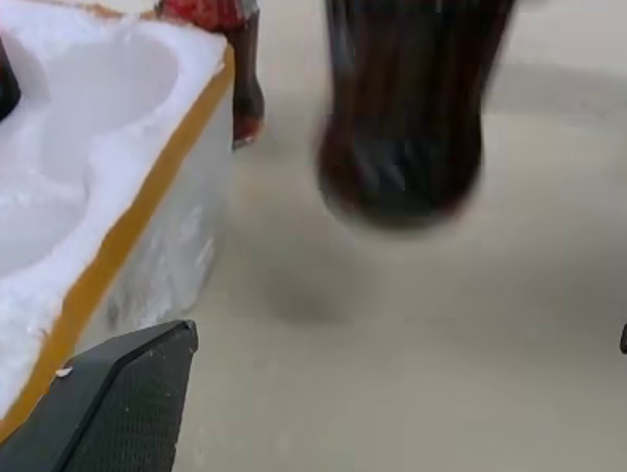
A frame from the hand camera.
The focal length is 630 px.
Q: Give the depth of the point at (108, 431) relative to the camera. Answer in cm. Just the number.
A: 6.9
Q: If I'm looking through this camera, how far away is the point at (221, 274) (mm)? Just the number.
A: 304
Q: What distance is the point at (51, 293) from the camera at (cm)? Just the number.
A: 17.5
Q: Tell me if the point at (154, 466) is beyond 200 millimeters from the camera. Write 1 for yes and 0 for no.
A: 0
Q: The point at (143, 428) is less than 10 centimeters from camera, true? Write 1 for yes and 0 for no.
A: 1
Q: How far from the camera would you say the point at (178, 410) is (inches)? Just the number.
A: 3.7
